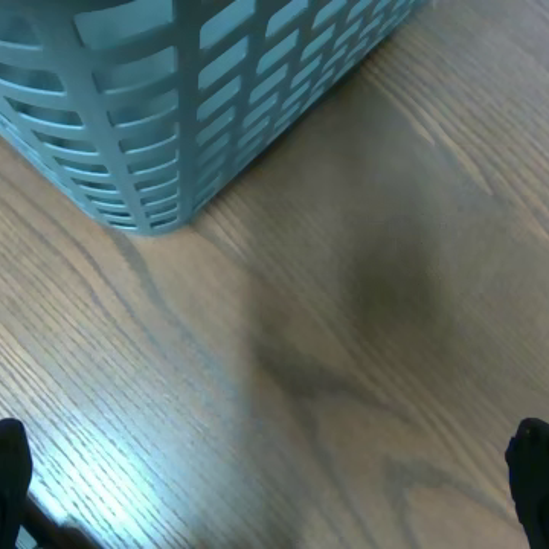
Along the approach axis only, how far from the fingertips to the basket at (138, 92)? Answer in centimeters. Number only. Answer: 9.6
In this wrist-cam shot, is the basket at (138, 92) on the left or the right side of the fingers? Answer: left
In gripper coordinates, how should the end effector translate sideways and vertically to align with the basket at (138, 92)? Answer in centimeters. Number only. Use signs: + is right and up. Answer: [-4.1, 5.5]
